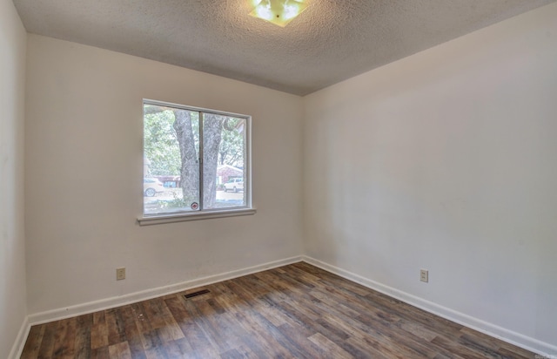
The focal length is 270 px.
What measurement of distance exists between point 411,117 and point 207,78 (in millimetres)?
2210

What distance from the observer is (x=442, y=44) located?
7.70 ft

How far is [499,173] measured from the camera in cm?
203

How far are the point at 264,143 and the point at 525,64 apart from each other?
2.53 m

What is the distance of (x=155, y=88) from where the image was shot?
8.85 ft

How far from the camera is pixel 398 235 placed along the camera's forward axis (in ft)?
8.84

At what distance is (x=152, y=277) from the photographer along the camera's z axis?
2699mm

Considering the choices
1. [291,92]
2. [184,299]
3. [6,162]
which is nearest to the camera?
[6,162]

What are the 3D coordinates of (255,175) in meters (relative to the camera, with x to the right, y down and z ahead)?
(-0.30, -0.05, 3.41)

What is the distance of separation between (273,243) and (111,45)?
278 centimetres

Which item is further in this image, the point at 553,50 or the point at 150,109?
the point at 150,109

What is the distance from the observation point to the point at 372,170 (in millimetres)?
2949

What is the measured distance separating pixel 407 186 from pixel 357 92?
1238 mm

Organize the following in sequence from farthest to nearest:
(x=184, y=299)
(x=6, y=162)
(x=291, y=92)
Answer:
(x=291, y=92) > (x=184, y=299) > (x=6, y=162)

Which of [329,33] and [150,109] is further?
[150,109]

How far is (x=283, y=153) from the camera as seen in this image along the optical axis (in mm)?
3664

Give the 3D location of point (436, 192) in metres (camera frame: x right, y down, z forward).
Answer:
(1.42, 0.11, 2.40)

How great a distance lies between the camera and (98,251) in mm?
2432

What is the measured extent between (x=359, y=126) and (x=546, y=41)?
1584 millimetres

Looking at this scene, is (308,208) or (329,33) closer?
(329,33)

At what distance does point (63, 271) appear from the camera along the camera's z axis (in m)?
2.29

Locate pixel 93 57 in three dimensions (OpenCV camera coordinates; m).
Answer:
(-1.66, -1.09, 2.40)

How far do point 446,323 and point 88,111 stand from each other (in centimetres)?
358
